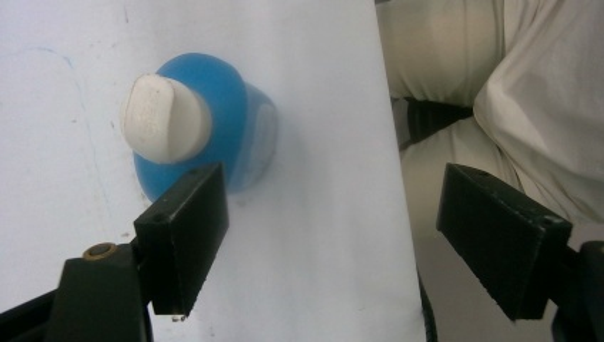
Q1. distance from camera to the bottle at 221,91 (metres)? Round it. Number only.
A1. 0.14

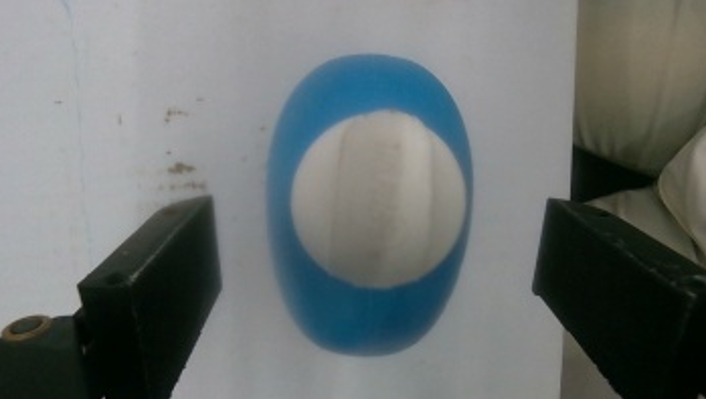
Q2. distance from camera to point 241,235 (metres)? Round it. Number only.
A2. 0.27

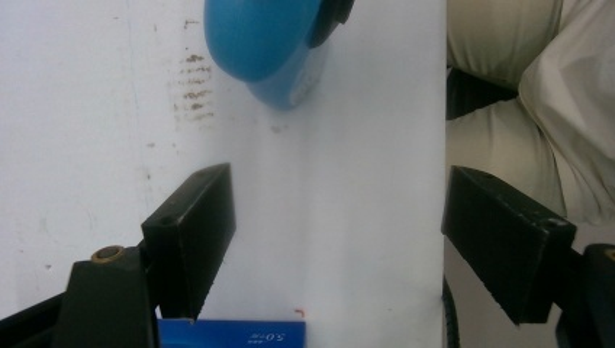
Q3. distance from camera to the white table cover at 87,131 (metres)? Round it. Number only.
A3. 0.31

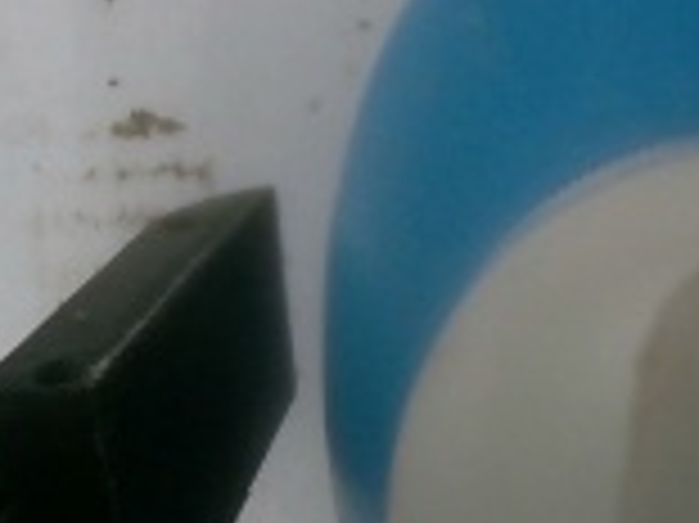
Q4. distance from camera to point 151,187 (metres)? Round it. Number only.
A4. 0.24

